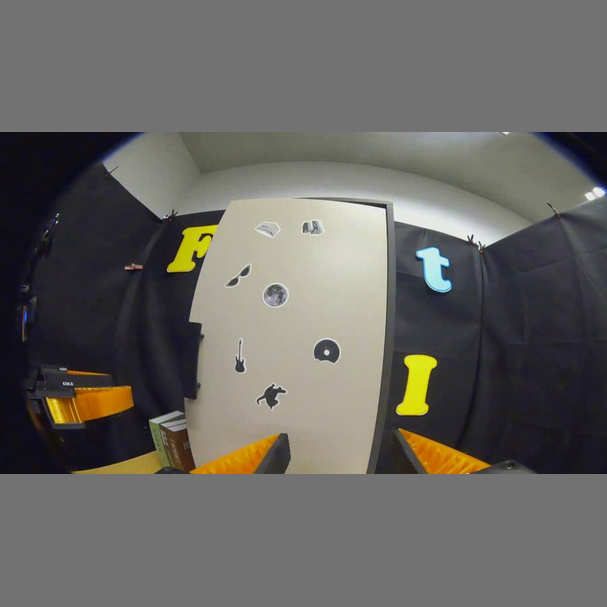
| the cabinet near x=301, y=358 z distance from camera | 30.6 cm. |
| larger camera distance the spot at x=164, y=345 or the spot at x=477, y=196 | The spot at x=477, y=196. |
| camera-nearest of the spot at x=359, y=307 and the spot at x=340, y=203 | The spot at x=359, y=307. |
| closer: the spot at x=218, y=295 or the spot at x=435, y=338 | The spot at x=218, y=295. |
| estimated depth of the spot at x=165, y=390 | 68.4 cm. |
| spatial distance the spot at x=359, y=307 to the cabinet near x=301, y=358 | 12.5 cm. |
